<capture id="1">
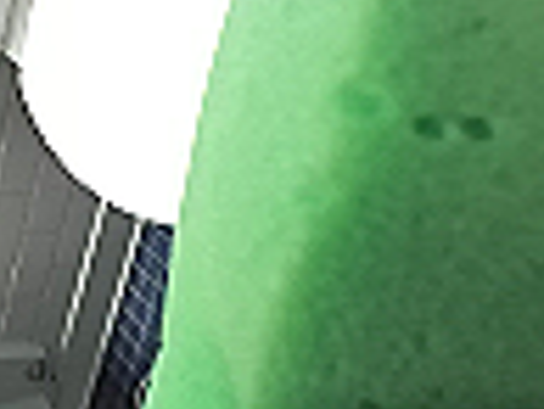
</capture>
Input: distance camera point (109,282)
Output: Roughly 111.2cm.
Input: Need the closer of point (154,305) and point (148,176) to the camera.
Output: Point (148,176).
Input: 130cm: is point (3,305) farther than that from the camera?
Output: No.
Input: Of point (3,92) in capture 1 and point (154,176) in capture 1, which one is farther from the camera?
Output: Point (3,92) in capture 1.
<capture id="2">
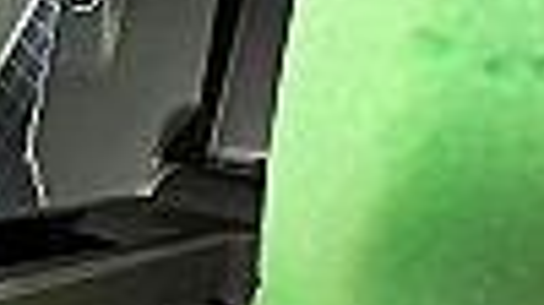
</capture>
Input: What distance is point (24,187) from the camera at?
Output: Roughly 102.4cm.
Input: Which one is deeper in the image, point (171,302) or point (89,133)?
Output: Point (89,133).
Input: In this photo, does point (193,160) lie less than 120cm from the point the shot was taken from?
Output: Yes.
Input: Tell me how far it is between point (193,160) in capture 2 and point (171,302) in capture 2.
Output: Roughly 26.7cm.
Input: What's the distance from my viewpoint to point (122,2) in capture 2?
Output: Roughly 55.3cm.
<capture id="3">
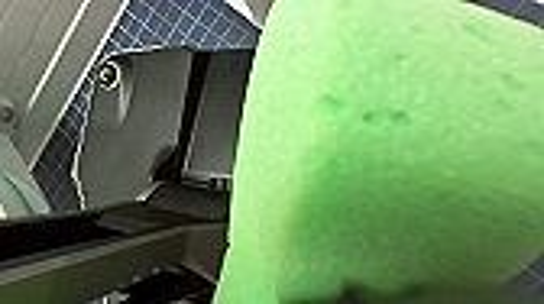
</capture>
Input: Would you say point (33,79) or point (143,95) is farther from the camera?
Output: Point (33,79).
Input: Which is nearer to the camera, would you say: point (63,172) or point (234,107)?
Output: Point (234,107).
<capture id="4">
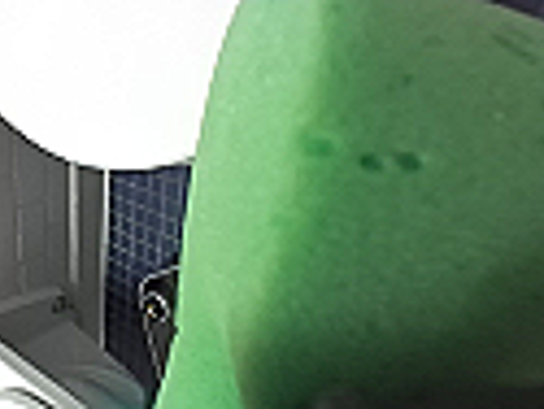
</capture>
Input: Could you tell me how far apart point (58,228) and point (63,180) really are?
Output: Roughly 13.9cm.
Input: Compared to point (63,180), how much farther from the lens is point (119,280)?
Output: Roughly 18.0cm.
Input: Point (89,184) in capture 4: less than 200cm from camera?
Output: Yes.
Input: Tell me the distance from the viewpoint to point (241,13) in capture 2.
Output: Roughly 52.9cm.
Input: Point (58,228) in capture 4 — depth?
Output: Roughly 98.6cm.
